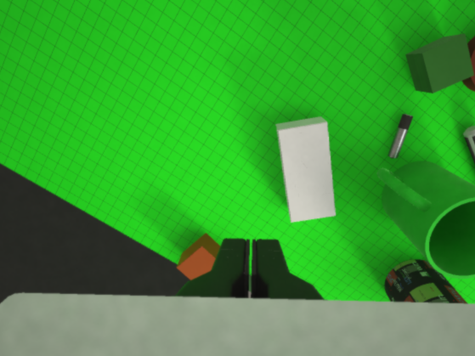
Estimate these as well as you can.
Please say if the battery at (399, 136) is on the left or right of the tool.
Easy: right.
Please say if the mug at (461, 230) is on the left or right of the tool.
Easy: right.
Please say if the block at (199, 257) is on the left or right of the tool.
Easy: left.
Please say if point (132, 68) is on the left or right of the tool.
Easy: left.
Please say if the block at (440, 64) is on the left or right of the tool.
Easy: right.
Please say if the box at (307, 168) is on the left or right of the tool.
Easy: right.
